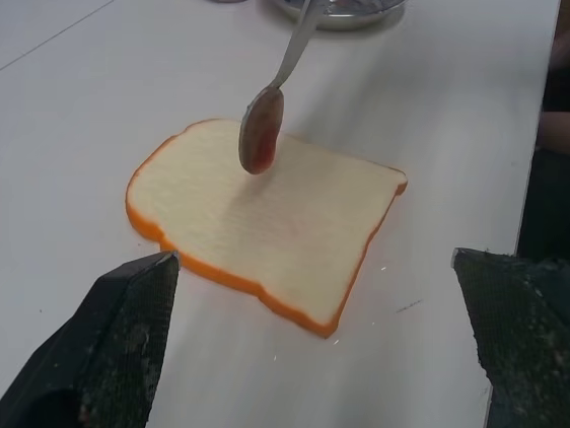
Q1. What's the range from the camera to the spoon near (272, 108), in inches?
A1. 7.3

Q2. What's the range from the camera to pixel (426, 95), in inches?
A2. 11.9

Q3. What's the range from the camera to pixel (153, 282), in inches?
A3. 3.2

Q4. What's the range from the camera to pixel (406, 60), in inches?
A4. 13.1

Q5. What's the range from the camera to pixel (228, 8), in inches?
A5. 15.1

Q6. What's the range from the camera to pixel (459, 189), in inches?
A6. 9.5

